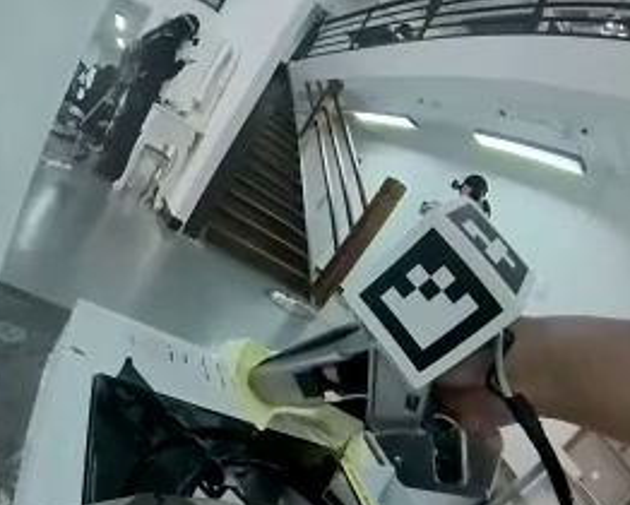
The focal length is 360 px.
What distance separates the spot at (x=159, y=289) from the spot at (x=56, y=313), in centimeters? ~149 centimeters
What is the distance between the camera and the spot at (x=381, y=200), in centimeters? It's about 329 centimeters away.
Please estimate how far the spot at (x=381, y=200) lies from the spot at (x=220, y=335). I need it in centimeters. That's roughly 204 centimeters.
Which has the larger distance to the camera, the spot at (x=340, y=431) or the spot at (x=159, y=289)? The spot at (x=159, y=289) is further.
Please give distance of the spot at (x=340, y=431) from the spot at (x=316, y=292). I need it in centimeters. The distance is about 311 centimeters.
